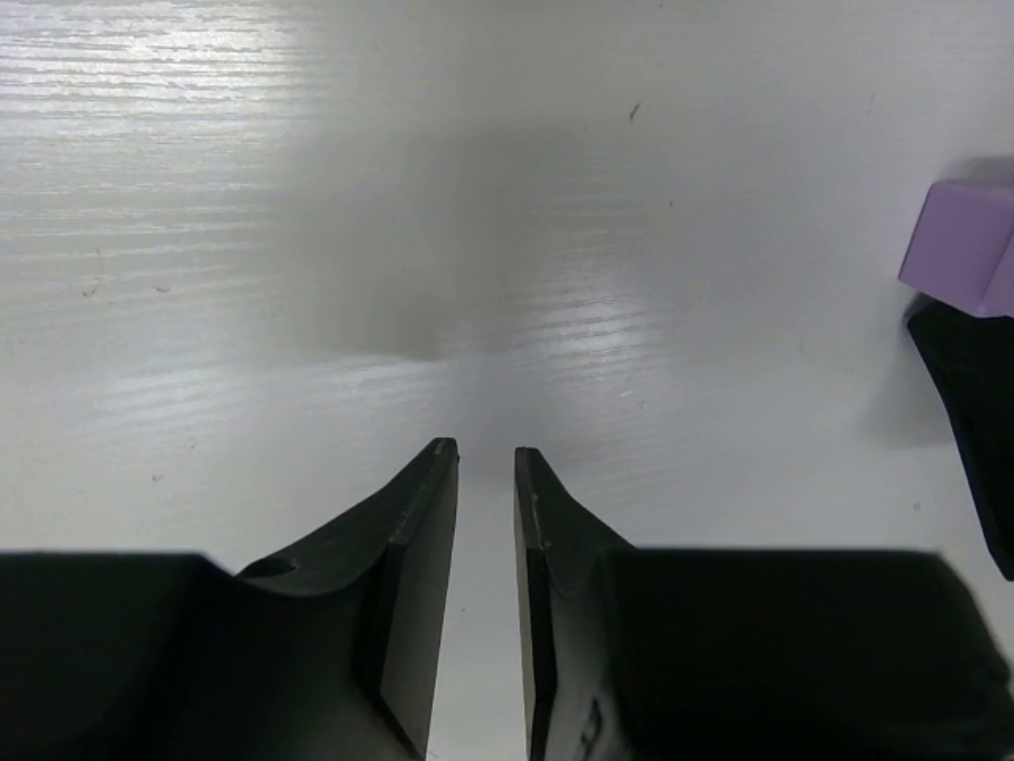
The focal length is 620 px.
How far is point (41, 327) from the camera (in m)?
0.143
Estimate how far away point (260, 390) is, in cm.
16.3
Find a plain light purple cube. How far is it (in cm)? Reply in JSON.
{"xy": [959, 260], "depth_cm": 16.9}
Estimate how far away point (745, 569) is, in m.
0.034
